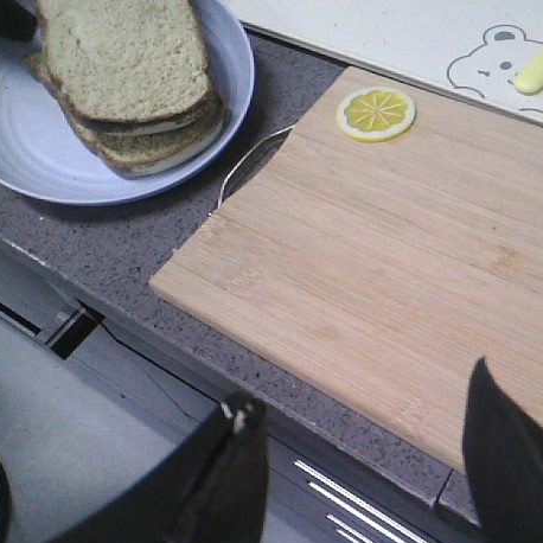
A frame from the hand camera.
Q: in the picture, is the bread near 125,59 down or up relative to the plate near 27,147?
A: Up.
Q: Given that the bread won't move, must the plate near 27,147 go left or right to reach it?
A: Right.
